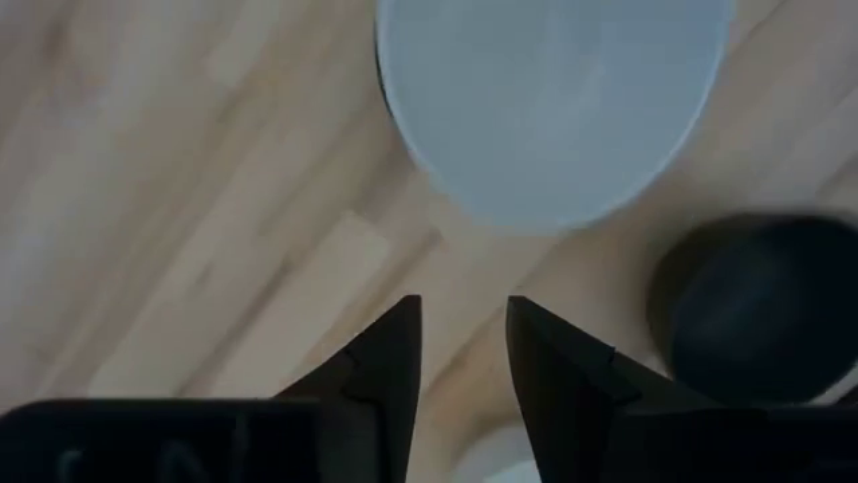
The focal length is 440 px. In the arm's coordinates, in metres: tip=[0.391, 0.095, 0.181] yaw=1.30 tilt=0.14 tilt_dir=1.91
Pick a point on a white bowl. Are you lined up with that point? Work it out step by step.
White bowl: pixel (553, 142)
Spot straight below the gripper: (416, 199)
Gap right in the image ≈ 0.051 m
Gap up in the image ≈ 0.040 m
Image right, in the arm's axes = (cos(yaw), sin(yaw)) = (cos(1.30), sin(1.30)) = (0.267, 0.964)
Image up, in the arm's axes = (-sin(yaw), cos(yaw)) = (-0.964, 0.267)
Move = gap right × image right + gap up × image up = 0.051 × (0.267, 0.964) + 0.040 × (-0.964, 0.267) = (-0.025, 0.060) m
Goal = tip + move = (0.391, 0.095) + (-0.025, 0.060) = (0.366, 0.155) m
Distance to move = √((-0.025)² + 0.060²) = 0.065 m
Lined up (within 0.02 m)? 0.065 ≥ 0.02, so no
